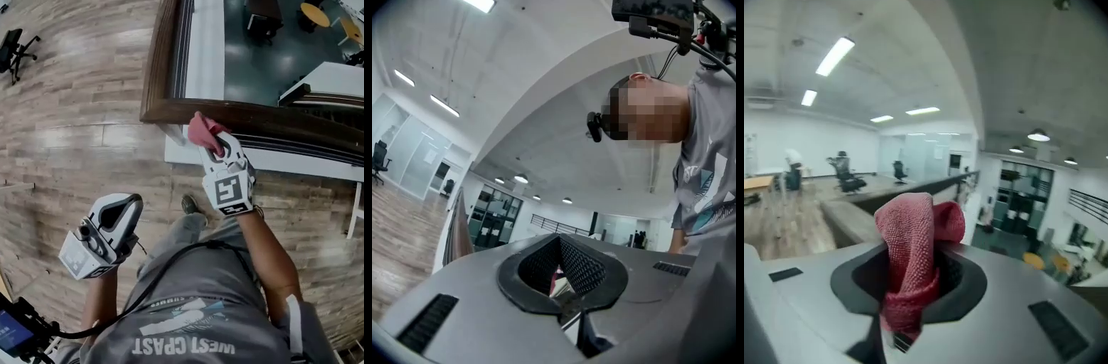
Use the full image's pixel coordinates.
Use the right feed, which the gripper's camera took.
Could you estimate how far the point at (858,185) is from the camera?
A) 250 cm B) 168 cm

A

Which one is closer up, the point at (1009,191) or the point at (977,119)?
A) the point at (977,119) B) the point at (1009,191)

A

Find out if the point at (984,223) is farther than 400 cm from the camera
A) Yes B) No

A

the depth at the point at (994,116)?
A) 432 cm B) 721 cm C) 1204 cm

A

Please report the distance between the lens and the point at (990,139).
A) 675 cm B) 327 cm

A

